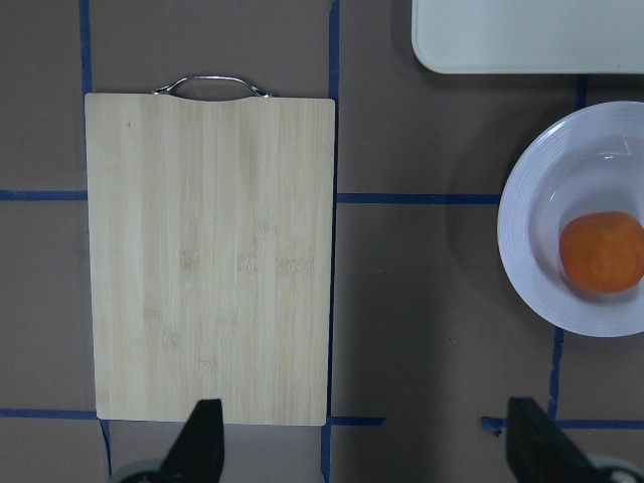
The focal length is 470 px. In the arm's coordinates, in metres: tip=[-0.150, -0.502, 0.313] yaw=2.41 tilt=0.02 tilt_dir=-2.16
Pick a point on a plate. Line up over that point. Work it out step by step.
Plate: pixel (582, 168)
Where the gripper would land: (340, 270)
Error right in the image ≈ 0.238 m
Error up in the image ≈ 0.098 m
Image right, in the arm's axes = (cos(yaw), sin(yaw)) = (cos(2.41), sin(2.41)) = (-0.744, 0.668)
Image up, in the arm's axes = (-sin(yaw), cos(yaw)) = (-0.668, -0.744)
Move = error right * image right + error up * image up = 0.238 * (-0.744, 0.668) + 0.098 * (-0.668, -0.744) = (-0.243, 0.086) m
Goal = tip + move = (-0.150, -0.502) + (-0.243, 0.086) = (-0.393, -0.416) m
Length of the move = sqrt((-0.243)^2 + 0.086^2) = 0.258 m
Lined up before the move (within 0.02 m)? 0.258 >= 0.02, so no
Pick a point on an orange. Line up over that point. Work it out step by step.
Orange: pixel (600, 244)
Where the gripper would land: (340, 270)
Error right in the image ≈ 0.230 m
Error up in the image ≈ 0.028 m
Image right, in the arm's axes = (cos(yaw), sin(yaw)) = (cos(2.41), sin(2.41)) = (-0.744, 0.668)
Image up, in the arm's axes = (-sin(yaw), cos(yaw)) = (-0.668, -0.744)
Move = error right * image right + error up * image up = 0.230 * (-0.744, 0.668) + 0.028 * (-0.668, -0.744) = (-0.190, 0.133) m
Goal = tip + move = (-0.150, -0.502) + (-0.190, 0.133) = (-0.340, -0.369) m
Length of the move = sqrt((-0.190)^2 + 0.133^2) = 0.232 m
Lined up before the move (within 0.02 m)? 0.232 >= 0.02, so no
